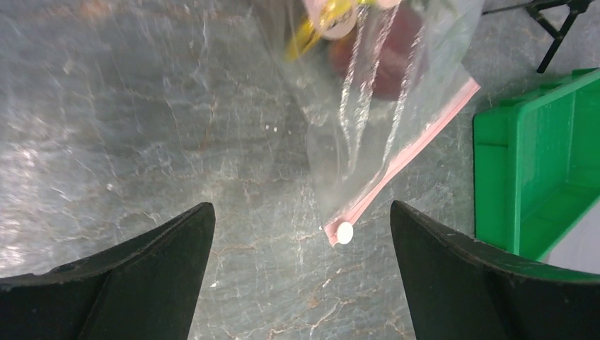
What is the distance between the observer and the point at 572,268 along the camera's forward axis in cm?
64.0

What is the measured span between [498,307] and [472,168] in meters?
0.40

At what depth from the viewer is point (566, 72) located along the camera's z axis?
538 mm

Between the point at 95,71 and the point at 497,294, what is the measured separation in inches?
8.53

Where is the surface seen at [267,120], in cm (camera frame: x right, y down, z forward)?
(-3.0, -4.0, 24.2)

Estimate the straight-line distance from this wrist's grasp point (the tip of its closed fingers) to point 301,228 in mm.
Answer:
133

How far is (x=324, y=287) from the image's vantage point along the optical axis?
0.997 feet

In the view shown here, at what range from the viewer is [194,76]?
20.8cm

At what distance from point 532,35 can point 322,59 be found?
390mm

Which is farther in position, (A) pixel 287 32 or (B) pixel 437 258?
(A) pixel 287 32

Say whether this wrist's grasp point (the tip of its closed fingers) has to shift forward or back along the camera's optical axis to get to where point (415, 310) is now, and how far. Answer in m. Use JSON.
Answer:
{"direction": "back", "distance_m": 0.033}

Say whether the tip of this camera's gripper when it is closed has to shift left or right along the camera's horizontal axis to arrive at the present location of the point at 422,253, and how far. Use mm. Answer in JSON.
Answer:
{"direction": "right", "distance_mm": 44}

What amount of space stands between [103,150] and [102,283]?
0.15 metres

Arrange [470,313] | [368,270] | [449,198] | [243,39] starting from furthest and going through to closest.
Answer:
[449,198] → [368,270] → [243,39] → [470,313]

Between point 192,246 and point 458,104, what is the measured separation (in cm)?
30.1

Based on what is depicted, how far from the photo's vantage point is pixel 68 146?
0.18 m

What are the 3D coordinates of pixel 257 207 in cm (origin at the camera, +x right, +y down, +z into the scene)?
(-3.8, 3.0, 25.0)

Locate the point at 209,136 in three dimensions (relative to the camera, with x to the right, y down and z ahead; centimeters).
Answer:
(-6.8, -2.5, 22.0)

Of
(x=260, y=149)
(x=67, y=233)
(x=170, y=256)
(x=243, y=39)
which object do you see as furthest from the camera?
(x=260, y=149)

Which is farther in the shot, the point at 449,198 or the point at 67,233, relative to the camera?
the point at 449,198

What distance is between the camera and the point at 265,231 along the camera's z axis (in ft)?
0.84

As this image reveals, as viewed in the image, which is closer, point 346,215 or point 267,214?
point 346,215

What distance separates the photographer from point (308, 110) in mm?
261

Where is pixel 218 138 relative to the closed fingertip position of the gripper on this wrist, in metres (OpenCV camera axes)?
(-0.061, -0.042, 0.074)

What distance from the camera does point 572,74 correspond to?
1.732 feet

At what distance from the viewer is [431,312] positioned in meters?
0.10

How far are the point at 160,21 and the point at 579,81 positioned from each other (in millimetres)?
519
